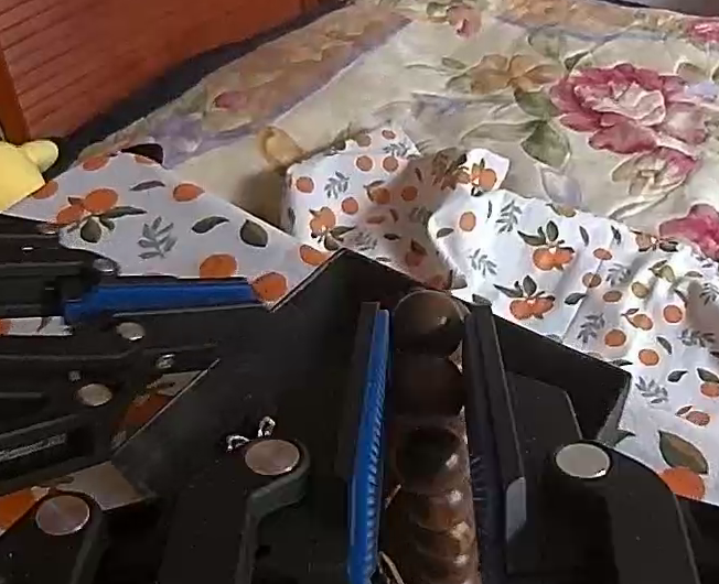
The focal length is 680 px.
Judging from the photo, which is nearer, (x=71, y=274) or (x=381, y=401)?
(x=381, y=401)

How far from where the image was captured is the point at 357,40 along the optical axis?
3.601 feet

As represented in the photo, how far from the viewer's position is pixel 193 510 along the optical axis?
7.7 cm

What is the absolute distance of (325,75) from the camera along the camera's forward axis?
1.01 metres

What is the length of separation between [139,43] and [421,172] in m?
0.57

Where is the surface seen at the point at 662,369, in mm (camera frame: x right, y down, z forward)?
(281, 82, 596)

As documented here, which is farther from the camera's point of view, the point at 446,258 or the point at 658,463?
the point at 446,258

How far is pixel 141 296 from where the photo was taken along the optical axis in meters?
0.19

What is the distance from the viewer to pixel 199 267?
367mm

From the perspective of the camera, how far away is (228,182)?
2.725ft

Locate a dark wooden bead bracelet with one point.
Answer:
(429,409)

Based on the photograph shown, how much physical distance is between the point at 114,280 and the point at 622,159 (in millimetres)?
806

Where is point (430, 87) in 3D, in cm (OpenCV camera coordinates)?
(11.2, -32.3, 104.0)

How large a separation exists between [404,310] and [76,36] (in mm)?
997

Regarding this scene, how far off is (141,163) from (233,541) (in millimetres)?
413

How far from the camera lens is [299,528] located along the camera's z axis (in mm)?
79

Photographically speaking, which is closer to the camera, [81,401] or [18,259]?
[81,401]

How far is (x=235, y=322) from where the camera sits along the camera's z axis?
7.80 inches
